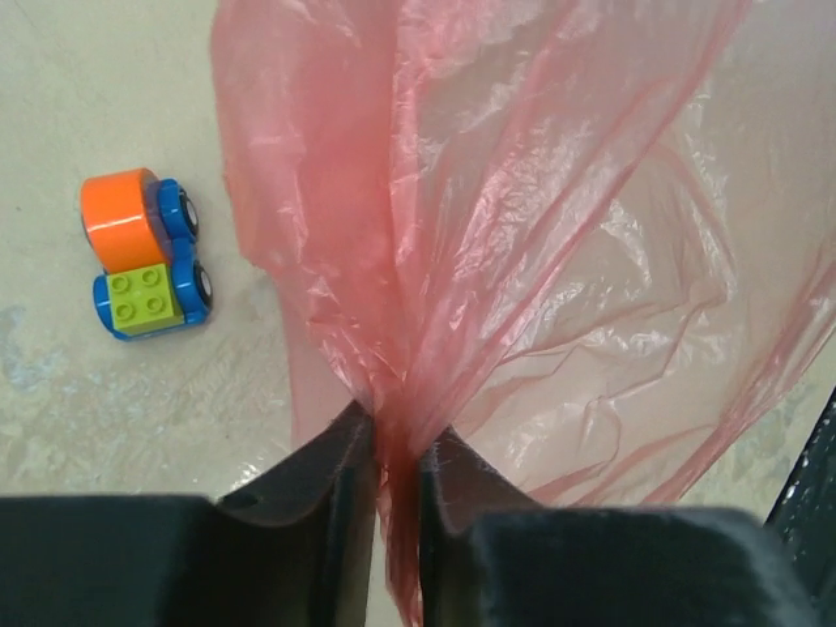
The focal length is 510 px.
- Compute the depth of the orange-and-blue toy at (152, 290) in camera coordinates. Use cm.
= 28.2
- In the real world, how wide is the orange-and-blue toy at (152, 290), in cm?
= 5.5
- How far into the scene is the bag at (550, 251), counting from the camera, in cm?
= 30.9
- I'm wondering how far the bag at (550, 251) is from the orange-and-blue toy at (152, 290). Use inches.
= 9.1
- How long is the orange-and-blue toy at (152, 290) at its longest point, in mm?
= 91
